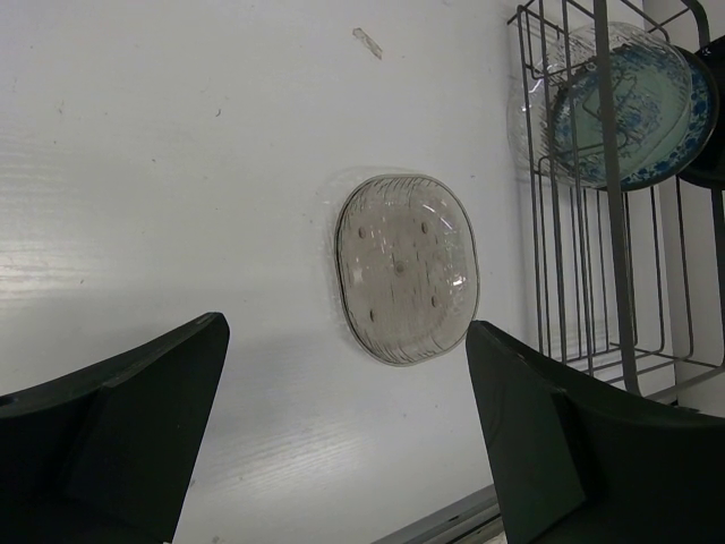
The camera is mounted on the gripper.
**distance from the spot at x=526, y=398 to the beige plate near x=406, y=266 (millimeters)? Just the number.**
264

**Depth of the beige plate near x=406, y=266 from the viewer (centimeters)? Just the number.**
35.8

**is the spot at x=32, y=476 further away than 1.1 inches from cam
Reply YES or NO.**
YES

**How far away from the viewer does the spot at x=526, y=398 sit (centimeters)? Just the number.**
9.6

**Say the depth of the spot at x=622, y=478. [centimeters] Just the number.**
6.1

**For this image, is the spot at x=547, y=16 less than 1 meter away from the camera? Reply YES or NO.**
YES

